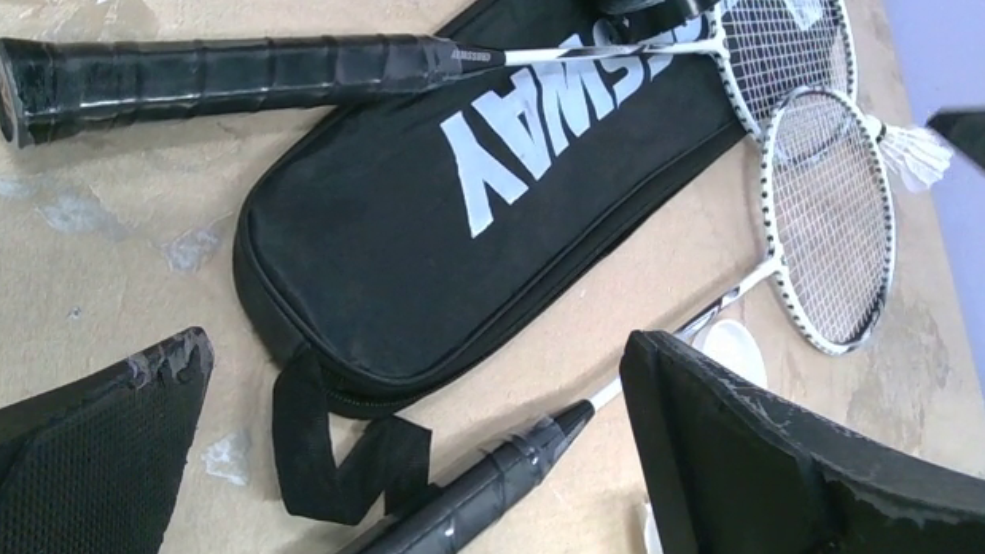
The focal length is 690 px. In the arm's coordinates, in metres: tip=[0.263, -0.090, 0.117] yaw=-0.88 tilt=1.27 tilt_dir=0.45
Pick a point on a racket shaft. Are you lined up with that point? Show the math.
Racket shaft: at (78, 86)
Going straight down, the gripper lands at: (247, 395)
Error right in the image ≈ -0.070 m
Error up in the image ≈ 0.074 m
Image right, in the arm's axes = (cos(yaw), sin(yaw)) = (cos(-0.88), sin(-0.88)) = (0.637, -0.771)
Image up, in the arm's axes = (-sin(yaw), cos(yaw)) = (0.771, 0.637)
Move = error right × image right + error up × image up = -0.070 × (0.637, -0.771) + 0.074 × (0.771, 0.637) = (0.012, 0.101) m
New position = tip + move = (0.263, -0.090) + (0.012, 0.101) = (0.275, 0.011) m
Distance to move = √(0.012² + 0.101²) = 0.102 m
Lined up (within 0.02 m)? 0.102 ≥ 0.02, so no
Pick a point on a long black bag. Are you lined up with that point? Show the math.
Long black bag: at (449, 199)
Going straight down, the gripper lands at: (247, 395)
Error right in the image ≈ 0.073 m
Error up in the image ≈ 0.085 m
Image right, in the arm's axes = (cos(yaw), sin(yaw)) = (cos(-0.88), sin(-0.88)) = (0.637, -0.771)
Image up, in the arm's axes = (-sin(yaw), cos(yaw)) = (0.771, 0.637)
Move = error right × image right + error up × image up = 0.073 × (0.637, -0.771) + 0.085 × (0.771, 0.637) = (0.112, -0.002) m
New position = tip + move = (0.263, -0.090) + (0.112, -0.002) = (0.375, -0.092) m
Distance to move = √(0.112² + (-0.002)²) = 0.112 m
Lined up (within 0.02 m)? 0.112 ≥ 0.02, so no
